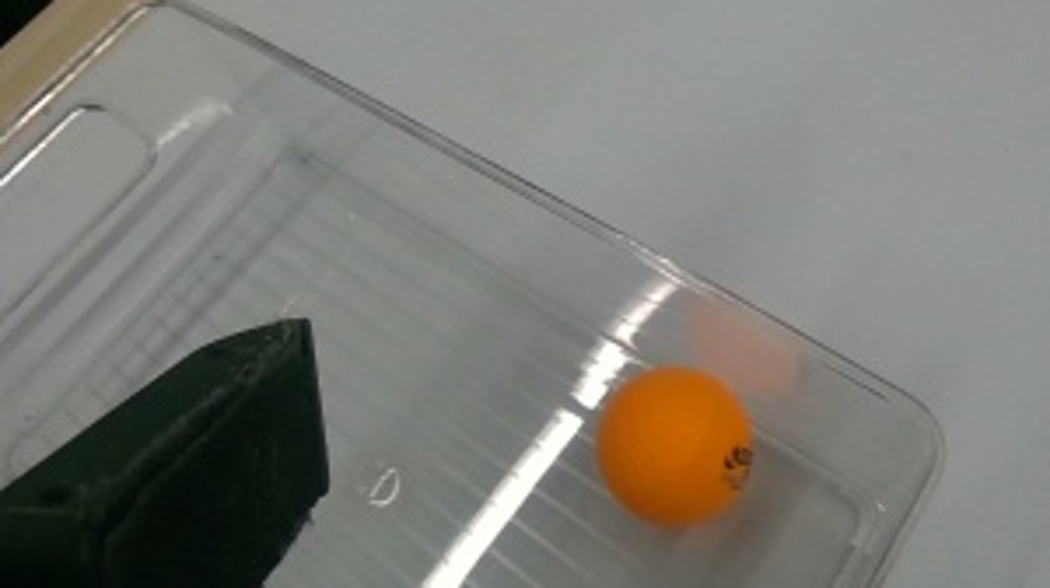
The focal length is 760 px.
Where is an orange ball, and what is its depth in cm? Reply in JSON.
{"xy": [673, 449], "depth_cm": 17.7}
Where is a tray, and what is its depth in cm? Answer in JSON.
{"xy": [208, 197], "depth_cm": 28.9}
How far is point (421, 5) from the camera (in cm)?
31.6
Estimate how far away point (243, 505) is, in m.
0.07
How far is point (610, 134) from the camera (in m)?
0.27
